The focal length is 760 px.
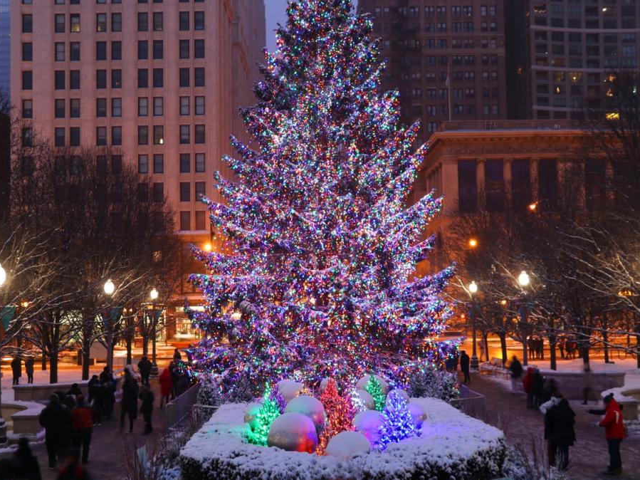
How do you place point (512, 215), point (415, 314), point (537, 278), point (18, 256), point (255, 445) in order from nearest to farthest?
point (255, 445) < point (415, 314) < point (18, 256) < point (537, 278) < point (512, 215)

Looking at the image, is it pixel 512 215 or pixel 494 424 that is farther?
pixel 512 215

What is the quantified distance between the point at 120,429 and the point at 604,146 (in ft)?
64.5

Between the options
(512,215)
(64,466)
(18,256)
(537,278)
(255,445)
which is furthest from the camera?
(512,215)

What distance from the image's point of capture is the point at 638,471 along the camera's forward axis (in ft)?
54.3

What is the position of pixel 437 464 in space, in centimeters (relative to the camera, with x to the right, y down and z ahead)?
(196, 374, 1273)

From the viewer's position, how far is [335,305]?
21.2 meters

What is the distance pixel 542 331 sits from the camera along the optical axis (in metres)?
40.3

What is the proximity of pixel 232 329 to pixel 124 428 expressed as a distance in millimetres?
5016

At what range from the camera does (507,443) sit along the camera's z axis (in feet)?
56.8

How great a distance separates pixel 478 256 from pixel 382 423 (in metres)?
39.9

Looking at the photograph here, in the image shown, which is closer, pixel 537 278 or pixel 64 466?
pixel 64 466

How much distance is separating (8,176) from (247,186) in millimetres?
15164

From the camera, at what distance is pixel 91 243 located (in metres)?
37.7

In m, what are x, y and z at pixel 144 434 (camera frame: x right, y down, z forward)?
(-5.23, 5.81, 22.80)

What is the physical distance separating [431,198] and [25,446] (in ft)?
51.7

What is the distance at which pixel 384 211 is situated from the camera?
74.7 feet

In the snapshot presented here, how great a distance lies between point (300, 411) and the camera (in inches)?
567

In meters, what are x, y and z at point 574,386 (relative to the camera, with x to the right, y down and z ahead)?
(10.37, 5.97, 31.16)

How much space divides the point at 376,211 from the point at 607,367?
21.0 m

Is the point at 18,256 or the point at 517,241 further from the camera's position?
the point at 517,241

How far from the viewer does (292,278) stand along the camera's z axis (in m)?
21.9

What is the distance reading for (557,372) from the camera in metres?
32.0
